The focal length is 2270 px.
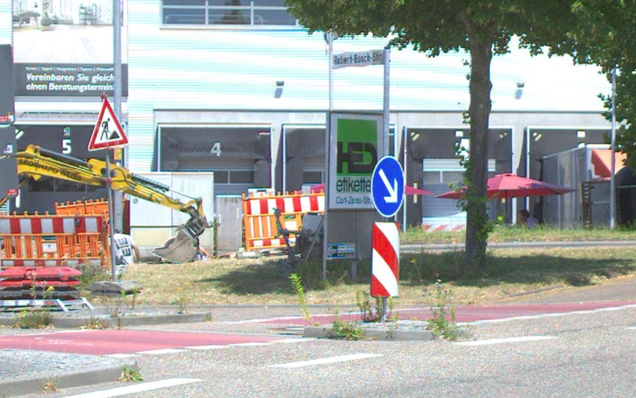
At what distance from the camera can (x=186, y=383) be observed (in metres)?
16.9

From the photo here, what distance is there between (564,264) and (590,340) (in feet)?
44.4

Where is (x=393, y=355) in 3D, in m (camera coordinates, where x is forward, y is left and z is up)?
(19.69, -0.65, -1.35)

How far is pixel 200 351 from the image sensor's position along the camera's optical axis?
65.7 ft

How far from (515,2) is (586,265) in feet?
16.9

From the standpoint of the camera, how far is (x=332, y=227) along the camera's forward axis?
3782 cm

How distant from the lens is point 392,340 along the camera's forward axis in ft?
71.0

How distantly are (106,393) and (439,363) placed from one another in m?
3.82

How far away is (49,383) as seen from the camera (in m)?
16.1

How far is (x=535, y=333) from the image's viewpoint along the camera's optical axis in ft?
74.8

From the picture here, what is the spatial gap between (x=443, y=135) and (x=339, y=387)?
5333cm

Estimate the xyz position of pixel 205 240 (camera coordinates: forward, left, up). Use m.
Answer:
(38.73, 1.92, -0.71)

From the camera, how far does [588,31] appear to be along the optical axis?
3090 centimetres

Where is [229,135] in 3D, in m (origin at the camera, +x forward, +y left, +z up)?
(69.70, 2.69, 1.94)

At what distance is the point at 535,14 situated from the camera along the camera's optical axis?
104 feet

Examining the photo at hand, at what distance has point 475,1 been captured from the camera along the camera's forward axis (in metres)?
32.6
